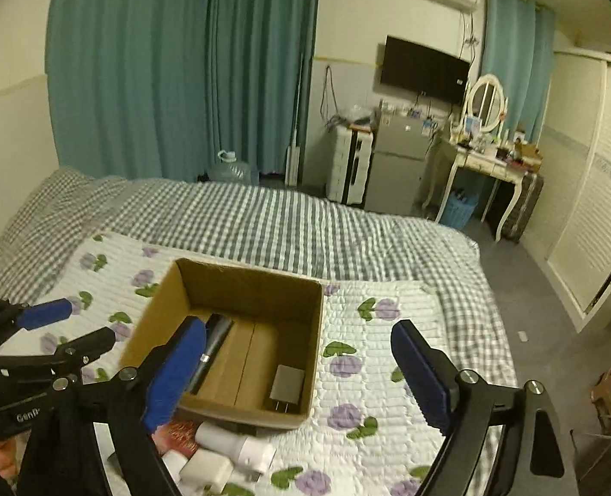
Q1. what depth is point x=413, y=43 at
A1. ~147.5 centimeters.

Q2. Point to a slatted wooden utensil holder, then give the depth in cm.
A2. No slatted wooden utensil holder in this image.

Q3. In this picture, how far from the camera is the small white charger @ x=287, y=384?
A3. ~32.6 centimeters.

